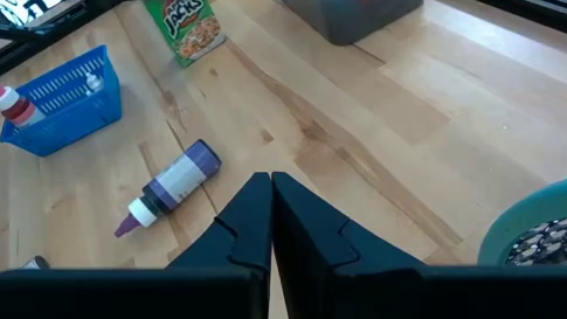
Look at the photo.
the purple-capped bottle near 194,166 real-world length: 4.8 in
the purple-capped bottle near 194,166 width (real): 1.4 in
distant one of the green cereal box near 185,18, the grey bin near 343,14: the green cereal box
